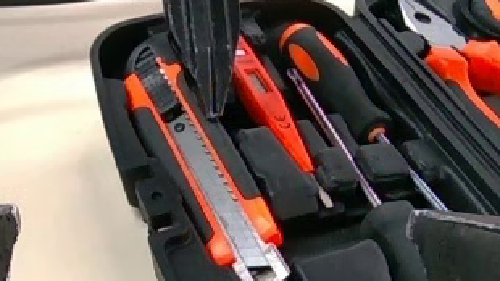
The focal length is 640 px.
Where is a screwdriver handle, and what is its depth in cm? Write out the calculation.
Pixel: (307, 49)
Edge pixels: (318, 93), (350, 66)
Apparent size = √((350 − 318)² + (93 − 66)²) = 42 px
Actual size ≈ 2.1 cm
Depth = focal length × actual size ÷ apparent size = 640 × 2.1 ÷ 42 = 32.0 cm
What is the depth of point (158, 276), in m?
0.23
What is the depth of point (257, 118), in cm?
29.6
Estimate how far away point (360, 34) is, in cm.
32.6
